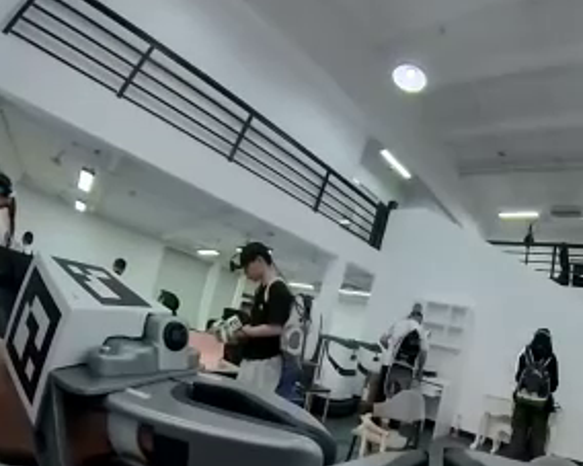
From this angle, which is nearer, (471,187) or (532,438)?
(532,438)

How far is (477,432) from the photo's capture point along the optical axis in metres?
2.885

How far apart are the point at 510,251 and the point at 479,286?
2.004 m

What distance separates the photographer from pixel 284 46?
4771 mm

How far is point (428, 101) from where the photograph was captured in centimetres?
521.8

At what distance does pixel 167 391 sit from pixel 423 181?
20.748ft

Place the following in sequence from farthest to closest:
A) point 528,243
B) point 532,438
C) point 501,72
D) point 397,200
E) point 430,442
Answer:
1. point 397,200
2. point 528,243
3. point 501,72
4. point 430,442
5. point 532,438

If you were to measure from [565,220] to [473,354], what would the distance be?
463.2 cm

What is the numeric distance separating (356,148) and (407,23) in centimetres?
218.1

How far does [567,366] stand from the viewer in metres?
2.410

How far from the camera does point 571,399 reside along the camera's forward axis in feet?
7.248

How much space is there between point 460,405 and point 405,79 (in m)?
4.858

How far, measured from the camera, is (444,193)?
609.1 cm

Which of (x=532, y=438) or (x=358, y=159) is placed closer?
(x=532, y=438)

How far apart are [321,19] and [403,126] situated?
2.298m

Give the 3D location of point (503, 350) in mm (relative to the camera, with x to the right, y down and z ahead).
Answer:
(2608, 1474, 3080)

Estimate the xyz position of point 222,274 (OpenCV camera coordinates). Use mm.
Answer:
(-1522, 867, 7273)

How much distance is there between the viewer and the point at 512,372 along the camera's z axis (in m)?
2.885

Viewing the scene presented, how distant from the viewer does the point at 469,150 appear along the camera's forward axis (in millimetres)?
5741

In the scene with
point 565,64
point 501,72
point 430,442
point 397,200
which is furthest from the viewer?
point 397,200

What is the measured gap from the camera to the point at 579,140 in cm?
398.8

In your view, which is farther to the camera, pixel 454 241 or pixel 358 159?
pixel 358 159

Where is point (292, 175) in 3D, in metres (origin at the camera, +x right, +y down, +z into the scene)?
(0.000, -0.838, 4.817)
